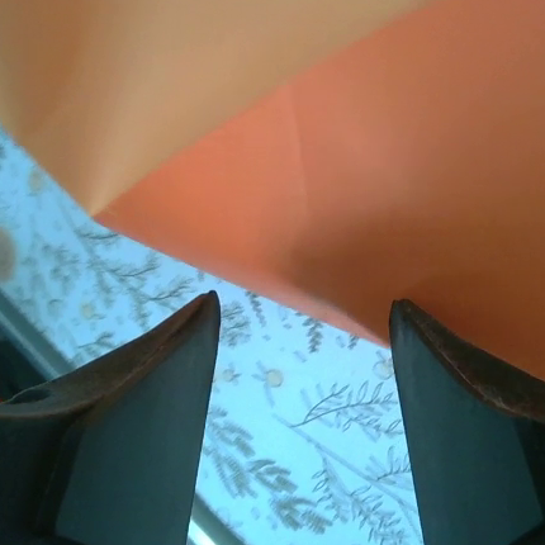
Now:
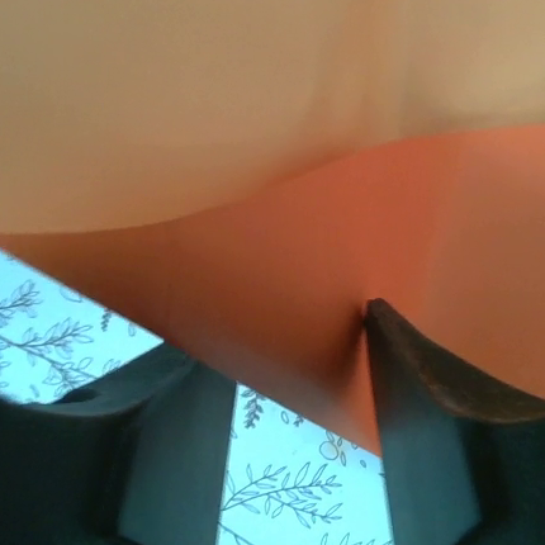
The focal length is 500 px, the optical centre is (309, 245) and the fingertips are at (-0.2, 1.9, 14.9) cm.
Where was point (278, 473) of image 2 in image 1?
[342, 391]
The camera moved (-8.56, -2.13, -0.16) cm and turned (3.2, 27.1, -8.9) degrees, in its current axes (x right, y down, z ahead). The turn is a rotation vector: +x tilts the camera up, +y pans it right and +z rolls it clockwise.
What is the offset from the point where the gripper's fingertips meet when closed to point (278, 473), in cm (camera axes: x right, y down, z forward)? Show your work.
In image 1: (342, 391)
Lens distortion: small
Without the rotation = (342, 391) rotated by (-3.2, -27.1, 8.9) degrees = (63, 422)
Parallax in x = 63 - 278 = -215 px
Pixels from centre = 63 - 309 = -246 px
Depth = (focal length · move right - pixels from centre · move ahead) / parallax = (500 · (-8.56) - (-246) · (-0.16)) / (-215) = (-4280 - 39.36) / (-215) = -4319.36 / (-215) = 20.1 cm
Right of the camera = (x - centre x) · depth / focal length = (278 - 309) · 20.1 / 500 = -1.2 cm
Down from the camera = (y - centre y) · depth / focal length = (473 - 245) · 20.1 / 500 = 9.2 cm
Offset = (right, down, depth) - fingertips = (-1.2, 9.2, 20.1) - (-0.2, 1.9, 14.9) = (-1.0, 7.3, 5.2) cm
Between the fingers? no
